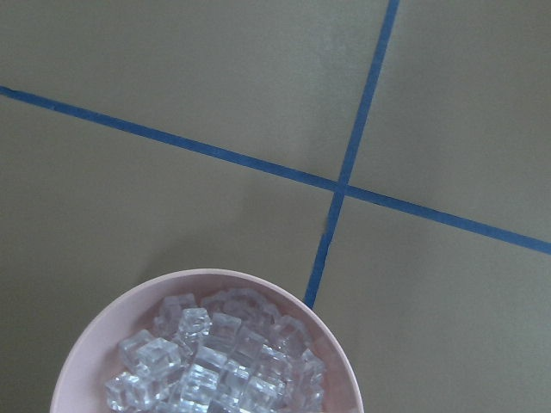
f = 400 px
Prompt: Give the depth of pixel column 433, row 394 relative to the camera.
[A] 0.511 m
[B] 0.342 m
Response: B

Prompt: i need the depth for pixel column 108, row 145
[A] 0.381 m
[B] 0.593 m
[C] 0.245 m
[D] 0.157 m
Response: A

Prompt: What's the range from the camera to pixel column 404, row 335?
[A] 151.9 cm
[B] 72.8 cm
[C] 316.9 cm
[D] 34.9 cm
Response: D

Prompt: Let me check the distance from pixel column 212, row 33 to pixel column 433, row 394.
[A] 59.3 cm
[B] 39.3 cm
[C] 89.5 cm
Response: B

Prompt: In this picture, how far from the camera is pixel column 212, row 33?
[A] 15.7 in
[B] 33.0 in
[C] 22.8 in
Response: A

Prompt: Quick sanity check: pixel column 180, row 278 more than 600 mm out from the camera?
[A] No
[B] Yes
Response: A

